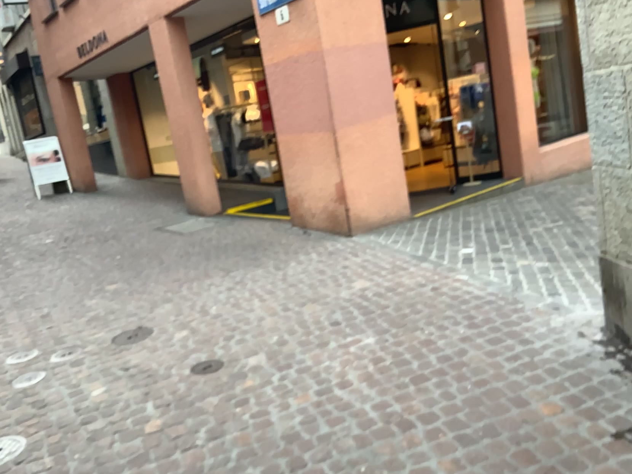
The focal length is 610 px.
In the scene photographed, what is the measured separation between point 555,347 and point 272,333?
1.67 meters

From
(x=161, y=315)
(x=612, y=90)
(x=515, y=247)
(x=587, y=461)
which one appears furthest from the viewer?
(x=515, y=247)

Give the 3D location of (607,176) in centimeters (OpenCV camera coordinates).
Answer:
(133, -28, 286)

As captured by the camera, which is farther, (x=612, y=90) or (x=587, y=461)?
(x=612, y=90)

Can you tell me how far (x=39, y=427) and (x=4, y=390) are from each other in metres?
0.68

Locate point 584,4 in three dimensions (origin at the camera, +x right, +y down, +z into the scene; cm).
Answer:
(121, -105, 280)

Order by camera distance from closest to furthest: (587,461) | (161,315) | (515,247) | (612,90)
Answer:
(587,461)
(612,90)
(161,315)
(515,247)

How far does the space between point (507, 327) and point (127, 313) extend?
2.83m

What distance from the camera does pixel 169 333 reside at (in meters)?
4.18

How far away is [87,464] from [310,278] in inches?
96.9

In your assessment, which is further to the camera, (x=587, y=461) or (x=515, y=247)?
(x=515, y=247)

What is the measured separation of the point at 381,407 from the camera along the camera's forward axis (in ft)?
9.29

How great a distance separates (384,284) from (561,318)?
4.43 feet

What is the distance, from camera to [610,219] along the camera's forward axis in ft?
9.56

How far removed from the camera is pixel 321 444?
2.61 m

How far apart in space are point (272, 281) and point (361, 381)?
1.99 meters

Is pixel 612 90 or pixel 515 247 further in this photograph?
pixel 515 247

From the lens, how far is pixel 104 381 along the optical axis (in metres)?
3.58

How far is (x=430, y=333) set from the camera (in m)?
3.54

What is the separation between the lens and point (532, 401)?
267 cm

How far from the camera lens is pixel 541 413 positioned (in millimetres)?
2582

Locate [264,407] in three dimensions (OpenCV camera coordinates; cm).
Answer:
(-25, 83, 300)

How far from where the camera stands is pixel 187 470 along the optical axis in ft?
8.47
